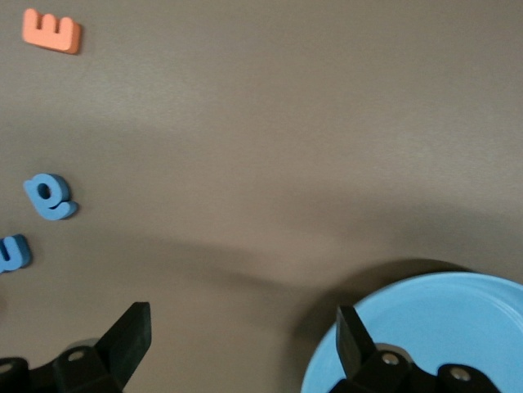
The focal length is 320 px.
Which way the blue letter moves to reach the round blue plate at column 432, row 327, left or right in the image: right.
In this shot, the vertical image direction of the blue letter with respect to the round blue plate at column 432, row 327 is up.
